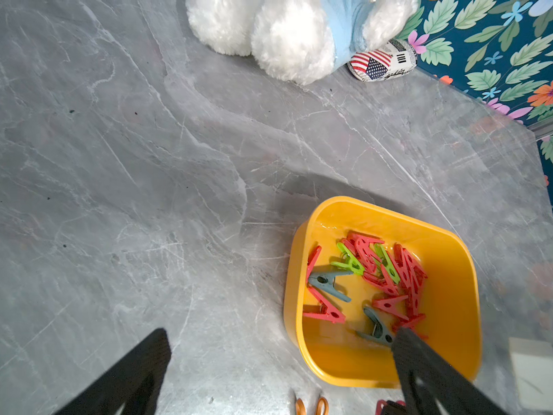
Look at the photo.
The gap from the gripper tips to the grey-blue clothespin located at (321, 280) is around 19.0 cm.
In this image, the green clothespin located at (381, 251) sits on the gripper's right.
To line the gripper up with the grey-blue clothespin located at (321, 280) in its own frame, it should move 4.2 cm to the right and 10.9 cm down.
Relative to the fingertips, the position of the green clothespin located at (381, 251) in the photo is higher.
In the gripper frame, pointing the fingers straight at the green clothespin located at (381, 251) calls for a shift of 13.0 cm to the right and 10.5 cm down.
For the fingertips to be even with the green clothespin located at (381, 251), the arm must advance 19.7 cm.
